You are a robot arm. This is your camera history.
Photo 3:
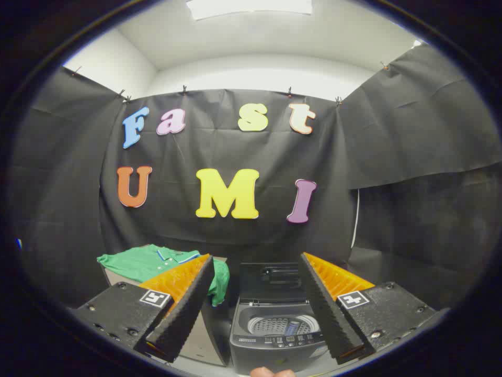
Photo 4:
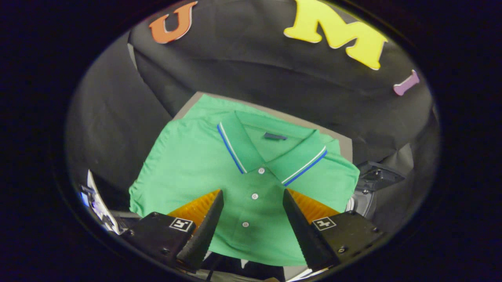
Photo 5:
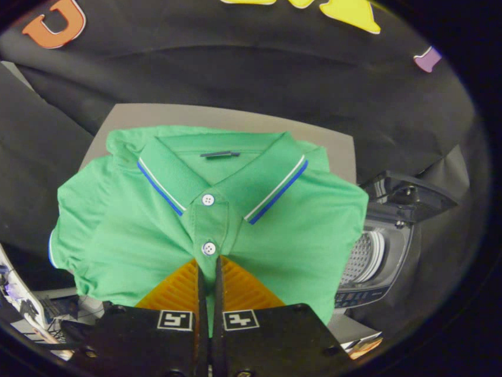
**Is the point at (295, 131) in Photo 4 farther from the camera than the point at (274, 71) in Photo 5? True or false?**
false

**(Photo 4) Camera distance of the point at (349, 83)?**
0.361 m

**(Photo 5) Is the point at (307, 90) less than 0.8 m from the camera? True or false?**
true

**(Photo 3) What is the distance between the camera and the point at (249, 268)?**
0.550 m

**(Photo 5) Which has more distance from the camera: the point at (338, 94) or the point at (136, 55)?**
the point at (338, 94)

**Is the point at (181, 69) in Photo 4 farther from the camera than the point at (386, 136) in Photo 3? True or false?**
false

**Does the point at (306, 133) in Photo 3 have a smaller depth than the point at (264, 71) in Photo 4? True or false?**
false

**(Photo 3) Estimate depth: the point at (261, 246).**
0.939 m

